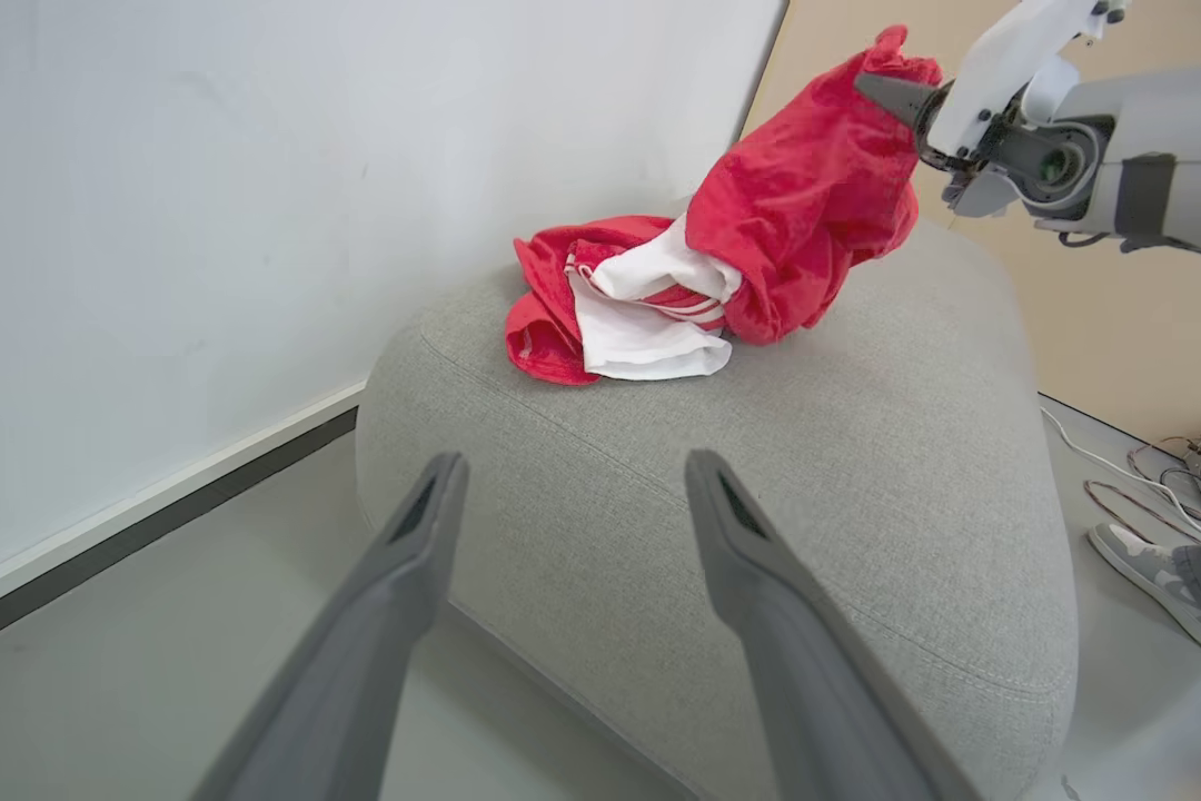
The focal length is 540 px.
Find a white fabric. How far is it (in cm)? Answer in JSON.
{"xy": [648, 343], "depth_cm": 40.7}
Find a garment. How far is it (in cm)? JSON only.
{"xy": [802, 209], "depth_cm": 37.3}
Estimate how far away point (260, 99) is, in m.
0.465
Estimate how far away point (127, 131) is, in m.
0.395
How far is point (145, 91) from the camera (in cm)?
39.1
